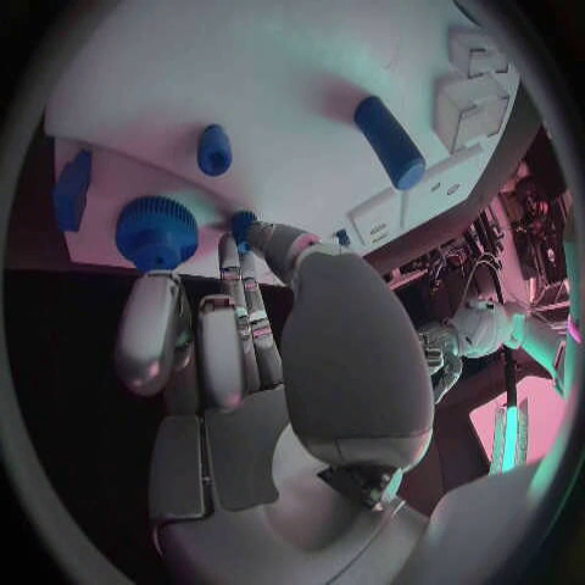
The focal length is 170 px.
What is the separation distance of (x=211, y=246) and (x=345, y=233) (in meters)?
0.147

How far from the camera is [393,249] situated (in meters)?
0.318

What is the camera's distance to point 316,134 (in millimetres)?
65

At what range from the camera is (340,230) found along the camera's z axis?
0.182 meters

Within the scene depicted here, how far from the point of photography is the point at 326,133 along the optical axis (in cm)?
6.5

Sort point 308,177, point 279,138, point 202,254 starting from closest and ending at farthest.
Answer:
point 279,138 < point 308,177 < point 202,254

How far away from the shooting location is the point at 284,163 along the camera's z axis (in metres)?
0.078

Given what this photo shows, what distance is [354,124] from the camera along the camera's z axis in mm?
62

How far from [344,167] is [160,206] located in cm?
11.5

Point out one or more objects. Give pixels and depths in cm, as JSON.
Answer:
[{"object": "small round peg", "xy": [215, 150], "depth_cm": 4.5}, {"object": "longer cylinder", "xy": [391, 143], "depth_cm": 4.7}, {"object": "toothed gear", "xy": [156, 230], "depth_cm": 8.0}]

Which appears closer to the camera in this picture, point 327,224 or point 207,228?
point 207,228

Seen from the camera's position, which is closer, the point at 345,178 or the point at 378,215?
the point at 345,178

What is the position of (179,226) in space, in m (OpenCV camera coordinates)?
(-0.070, -0.034, 0.088)

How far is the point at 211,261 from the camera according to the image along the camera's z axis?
0.513ft

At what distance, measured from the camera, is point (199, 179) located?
67 mm

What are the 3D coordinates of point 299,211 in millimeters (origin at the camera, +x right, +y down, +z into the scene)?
(8, -53, 127)

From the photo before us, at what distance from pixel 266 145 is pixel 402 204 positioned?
168 millimetres
